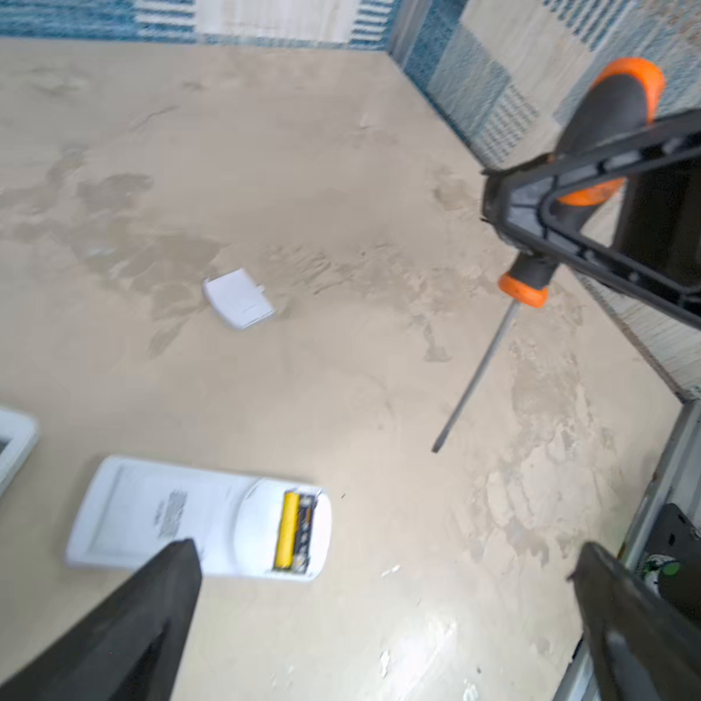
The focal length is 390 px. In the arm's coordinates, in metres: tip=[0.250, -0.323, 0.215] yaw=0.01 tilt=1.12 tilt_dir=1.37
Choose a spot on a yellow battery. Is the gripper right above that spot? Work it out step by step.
Yellow battery: at (287, 529)
Going straight down, the gripper lands at: (254, 608)
Gap right in the picture ~ 0.012 m
Gap up in the picture ~ 0.041 m
Picture right, in the arm's axes = (cos(yaw), sin(yaw)) = (cos(0.01), sin(0.01)) = (1.000, 0.010)
Picture up, in the arm's axes = (-sin(yaw), cos(yaw)) = (-0.010, 1.000)
Move = gap right * picture right + gap up * picture up = 0.012 * (1.000, 0.010) + 0.041 * (-0.010, 1.000) = (0.012, 0.041) m
New position = tip + move = (0.250, -0.323) + (0.012, 0.041) = (0.262, -0.282) m
Distance to move = sqrt(0.012**2 + 0.041**2) = 0.043 m
Lined up (within 0.02 m)? 0.043 >= 0.02, so no
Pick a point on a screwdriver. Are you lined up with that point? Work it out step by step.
Screwdriver: at (618, 106)
Going straight down, the gripper lands at: (254, 608)
Gap right in the picture ~ 0.052 m
Gap up in the picture ~ 0.112 m
Picture right, in the arm's axes = (cos(yaw), sin(yaw)) = (cos(0.01), sin(0.01)) = (1.000, 0.010)
Picture up, in the arm's axes = (-sin(yaw), cos(yaw)) = (-0.010, 1.000)
Move = gap right * picture right + gap up * picture up = 0.052 * (1.000, 0.010) + 0.112 * (-0.010, 1.000) = (0.051, 0.113) m
New position = tip + move = (0.250, -0.323) + (0.051, 0.113) = (0.301, -0.210) m
Distance to move = sqrt(0.051**2 + 0.113**2) = 0.124 m
Lined up (within 0.02 m)? 0.124 >= 0.02, so no
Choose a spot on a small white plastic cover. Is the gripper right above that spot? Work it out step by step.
Small white plastic cover: at (233, 293)
Going straight down, the gripper lands at: (254, 608)
Gap right in the picture ~ -0.056 m
Gap up in the picture ~ 0.212 m
Picture right, in the arm's axes = (cos(yaw), sin(yaw)) = (cos(0.01), sin(0.01)) = (1.000, 0.010)
Picture up, in the arm's axes = (-sin(yaw), cos(yaw)) = (-0.010, 1.000)
Move = gap right * picture right + gap up * picture up = -0.056 * (1.000, 0.010) + 0.212 * (-0.010, 1.000) = (-0.058, 0.211) m
New position = tip + move = (0.250, -0.323) + (-0.058, 0.211) = (0.192, -0.112) m
Distance to move = sqrt((-0.058)**2 + 0.211**2) = 0.219 m
Lined up (within 0.02 m)? 0.219 >= 0.02, so no
